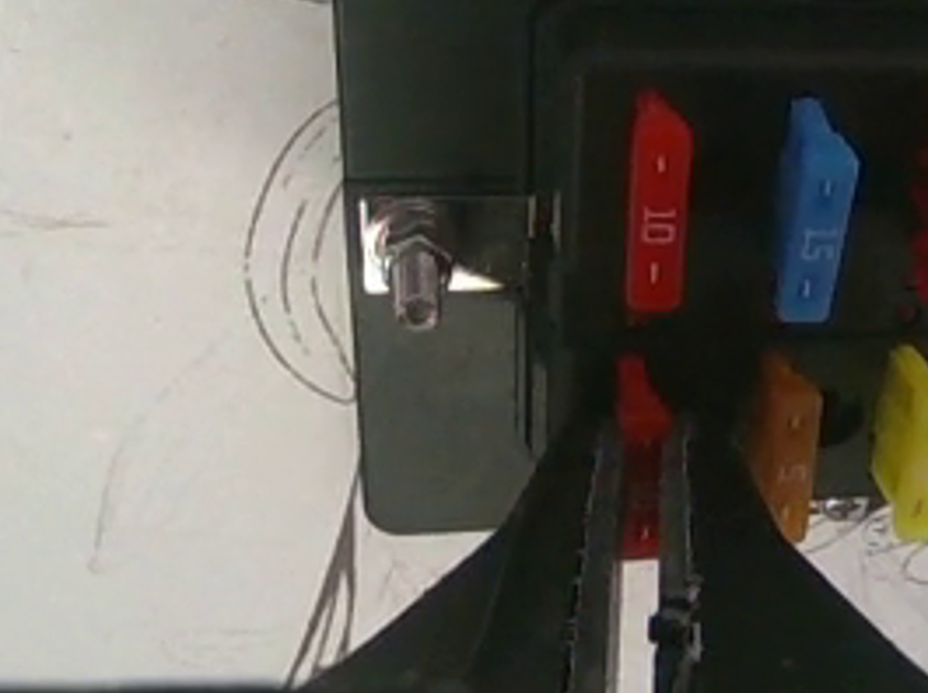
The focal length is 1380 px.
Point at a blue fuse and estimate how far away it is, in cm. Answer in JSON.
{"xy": [821, 173], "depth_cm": 12.7}
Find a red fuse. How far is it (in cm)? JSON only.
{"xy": [656, 138], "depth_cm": 12.5}
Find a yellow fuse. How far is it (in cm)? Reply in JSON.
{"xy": [919, 407], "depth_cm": 14.3}
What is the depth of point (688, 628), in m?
0.089
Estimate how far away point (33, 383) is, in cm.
16.1
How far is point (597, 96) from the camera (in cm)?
12.9
